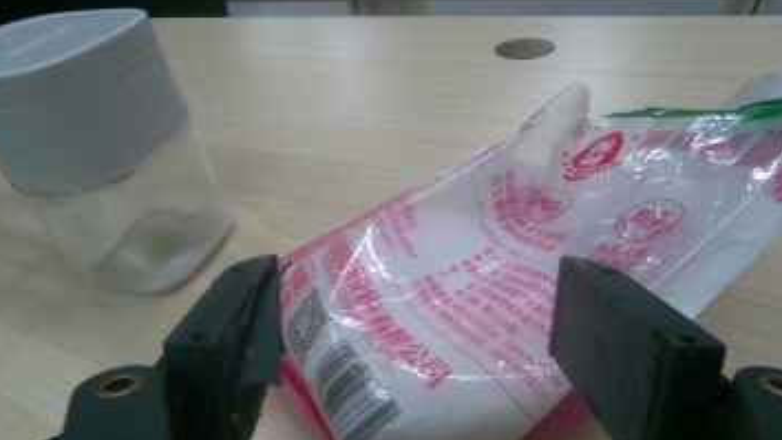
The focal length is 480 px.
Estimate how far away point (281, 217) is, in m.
0.28
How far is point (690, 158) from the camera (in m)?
0.16
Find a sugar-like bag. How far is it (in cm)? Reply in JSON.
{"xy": [502, 288], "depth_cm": 14.9}
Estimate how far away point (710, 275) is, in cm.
12.5
